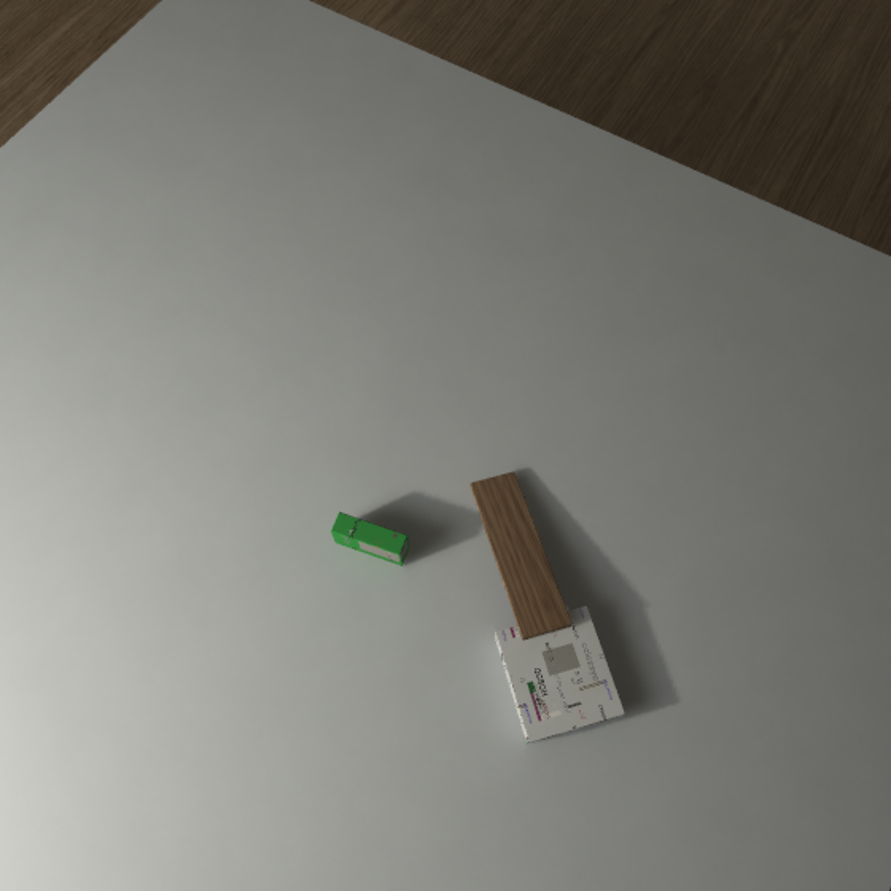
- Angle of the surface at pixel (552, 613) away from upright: 81°
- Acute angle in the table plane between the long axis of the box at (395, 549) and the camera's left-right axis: 20°
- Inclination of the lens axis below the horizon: 66°
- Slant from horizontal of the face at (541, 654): 0°
